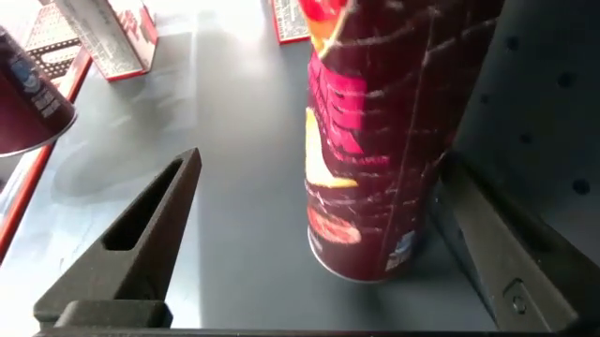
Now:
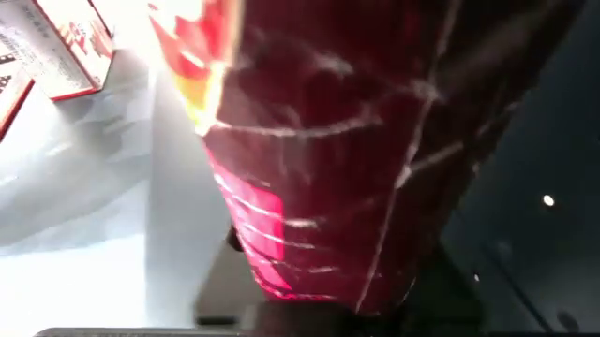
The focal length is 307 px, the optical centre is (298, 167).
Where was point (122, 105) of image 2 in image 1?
[170, 84]
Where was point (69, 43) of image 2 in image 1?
[126, 29]
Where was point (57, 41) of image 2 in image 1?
[117, 27]
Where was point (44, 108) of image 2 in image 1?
[102, 86]
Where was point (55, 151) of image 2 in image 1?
[115, 124]
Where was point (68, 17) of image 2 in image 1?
[124, 7]
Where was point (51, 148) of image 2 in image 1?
[111, 121]
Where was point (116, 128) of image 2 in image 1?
[168, 104]
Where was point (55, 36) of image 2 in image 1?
[115, 22]
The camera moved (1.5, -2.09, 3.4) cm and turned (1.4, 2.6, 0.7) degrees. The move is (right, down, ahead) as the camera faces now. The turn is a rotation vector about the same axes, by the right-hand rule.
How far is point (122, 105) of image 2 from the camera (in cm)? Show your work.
In image 1: (170, 84)
Lens distortion: small
Corrected for the turn = (170, 84) rotated by (-1.4, -2.6, -0.7) degrees = (153, 92)
Disparity in x = 153 − 122 = 31 px
Pixels from centre = 153 − 298 = -145 px
Depth = (focal length × move right − pixels from centre × move ahead) ÷ disparity = (307 × 1.5 − (-145) × 3.4) ÷ 31 = (460.5 − (-493)) ÷ 31 = 953.5 ÷ 31 = 30.8 cm
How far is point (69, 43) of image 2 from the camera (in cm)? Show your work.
In image 1: (126, 29)
Lens distortion: small
Corrected for the turn = (126, 29) rotated by (-1.4, -2.6, -0.7) degrees = (108, 37)
Disparity in x = 108 − 69 = 39 px
Pixels from centre = 108 − 298 = -190 px
Depth = (focal length × move right − pixels from centre × move ahead) ÷ disparity = (307 × 1.5 − (-190) × 3.4) ÷ 39 = (460.5 − (-646)) ÷ 39 = 1106.5 ÷ 39 = 28.4 cm
